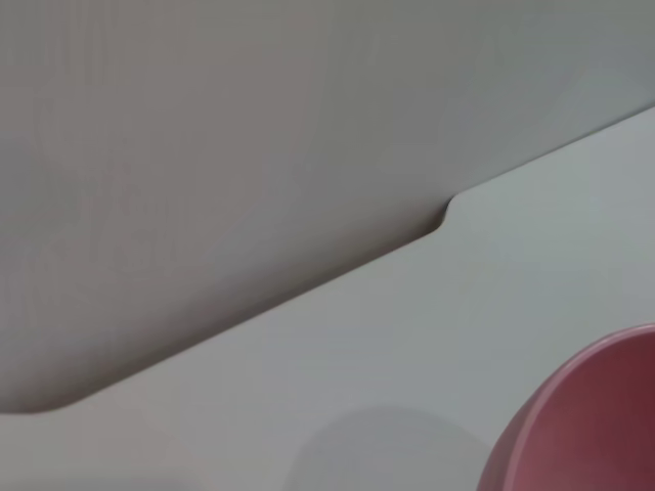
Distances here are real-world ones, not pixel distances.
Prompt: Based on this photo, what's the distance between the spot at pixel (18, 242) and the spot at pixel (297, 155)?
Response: 15.5 cm

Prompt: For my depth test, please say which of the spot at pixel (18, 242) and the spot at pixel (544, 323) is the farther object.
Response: The spot at pixel (544, 323)

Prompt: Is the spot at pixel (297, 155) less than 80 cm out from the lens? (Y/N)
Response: Y

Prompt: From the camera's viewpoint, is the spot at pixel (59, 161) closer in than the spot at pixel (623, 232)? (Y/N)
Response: Y

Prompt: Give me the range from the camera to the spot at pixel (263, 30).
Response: 28.7 cm

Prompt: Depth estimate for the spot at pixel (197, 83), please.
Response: 28.3 cm

